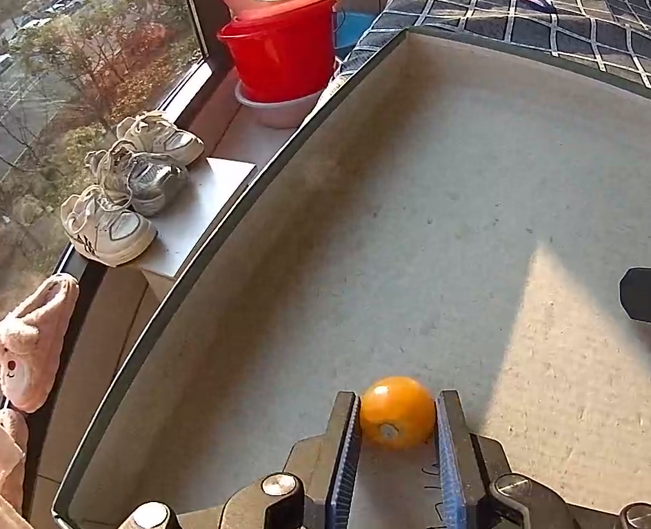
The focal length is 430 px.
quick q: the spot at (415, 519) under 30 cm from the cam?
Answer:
yep
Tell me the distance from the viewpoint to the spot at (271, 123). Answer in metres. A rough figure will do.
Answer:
Looks like 1.19 m.
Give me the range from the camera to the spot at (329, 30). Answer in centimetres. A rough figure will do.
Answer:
That's 106 cm.
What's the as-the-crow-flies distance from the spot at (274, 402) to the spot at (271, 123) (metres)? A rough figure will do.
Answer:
That's roughly 1.16 m.
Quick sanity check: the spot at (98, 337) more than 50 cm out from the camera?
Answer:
yep
